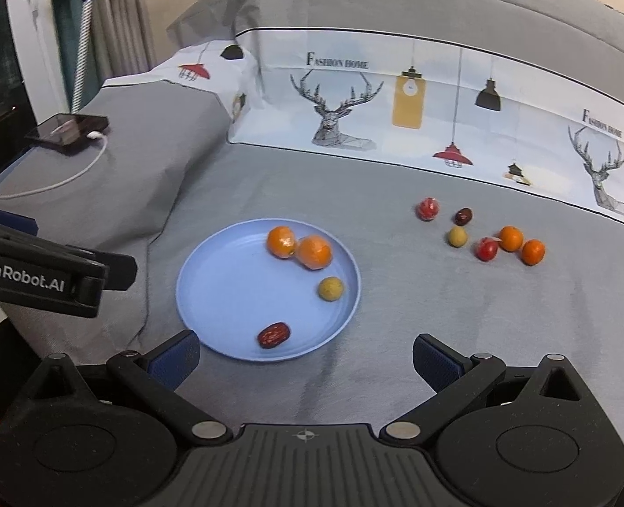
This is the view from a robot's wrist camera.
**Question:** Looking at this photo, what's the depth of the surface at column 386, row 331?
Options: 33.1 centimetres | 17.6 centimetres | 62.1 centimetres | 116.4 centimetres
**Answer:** 33.1 centimetres

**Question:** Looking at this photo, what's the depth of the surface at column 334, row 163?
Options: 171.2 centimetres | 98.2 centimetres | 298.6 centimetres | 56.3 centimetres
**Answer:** 56.3 centimetres

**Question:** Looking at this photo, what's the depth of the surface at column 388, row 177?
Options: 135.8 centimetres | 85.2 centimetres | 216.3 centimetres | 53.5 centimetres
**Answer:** 53.5 centimetres

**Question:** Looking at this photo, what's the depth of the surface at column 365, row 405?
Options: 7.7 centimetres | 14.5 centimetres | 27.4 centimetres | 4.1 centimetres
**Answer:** 27.4 centimetres

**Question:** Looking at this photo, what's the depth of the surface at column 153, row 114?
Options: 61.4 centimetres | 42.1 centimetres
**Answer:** 42.1 centimetres

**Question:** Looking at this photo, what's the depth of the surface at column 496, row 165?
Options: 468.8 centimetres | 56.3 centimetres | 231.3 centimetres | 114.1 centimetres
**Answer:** 56.3 centimetres

